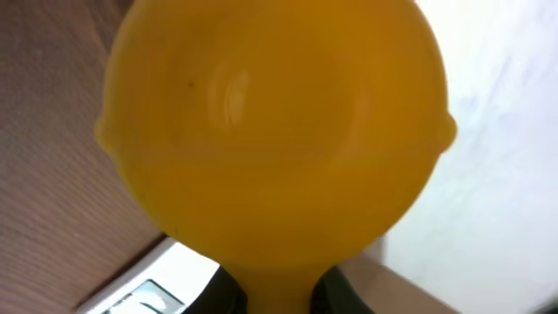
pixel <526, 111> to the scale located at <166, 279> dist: 45 centimetres
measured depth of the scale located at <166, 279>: 24 centimetres
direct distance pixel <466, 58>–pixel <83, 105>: 41 centimetres
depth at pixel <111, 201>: 20 centimetres
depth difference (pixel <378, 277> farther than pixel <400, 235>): 21 centimetres
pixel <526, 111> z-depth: 35 centimetres
